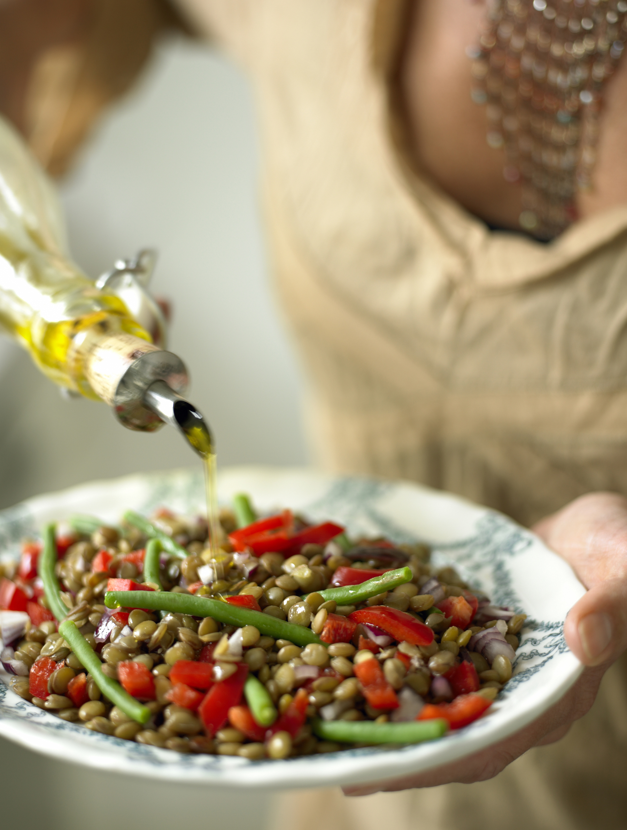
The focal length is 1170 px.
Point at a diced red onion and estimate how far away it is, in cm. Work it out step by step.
Position in the image: (376, 554)
Endpoints: (342, 552), (409, 557)
Apparent size = √((409 − 342)² + (557 − 552)²) = 67 px
Physical size ≈ 2.5 cm
Depth = focal length × physical size ÷ apparent size = 1170 × 2.5 ÷ 67 = 43.7 cm
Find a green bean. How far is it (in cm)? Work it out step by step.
Position in the image: (211, 611)
Endpoints: (108, 591), (319, 637)
Apparent size = √((319 − 108)² + (637 − 591)²) = 216 px
Physical size ≈ 7.2 cm
Depth = focal length × physical size ÷ apparent size = 1170 × 7.2 ÷ 216 = 39.0 cm
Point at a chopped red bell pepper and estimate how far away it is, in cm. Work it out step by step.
Position in the image: (281, 535)
Endpoints: (228, 539), (343, 529)
Apparent size = √((343 − 228)² + (539 − 529)²) = 115 px
Physical size ≈ 4.3 cm
Depth = focal length × physical size ÷ apparent size = 1170 × 4.3 ÷ 115 = 43.7 cm
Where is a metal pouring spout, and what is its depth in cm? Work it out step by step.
Position in the image: (179, 416)
Endpoints: (149, 386), (214, 451)
Apparent size = √((214 − 149)² + (451 − 386)²) = 92 px
Physical size ≈ 3.0 cm
Depth = focal length × physical size ÷ apparent size = 1170 × 3.0 ÷ 92 = 38.2 cm
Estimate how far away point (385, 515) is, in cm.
50.5
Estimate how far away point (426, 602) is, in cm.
40.0
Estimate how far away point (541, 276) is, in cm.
46.4
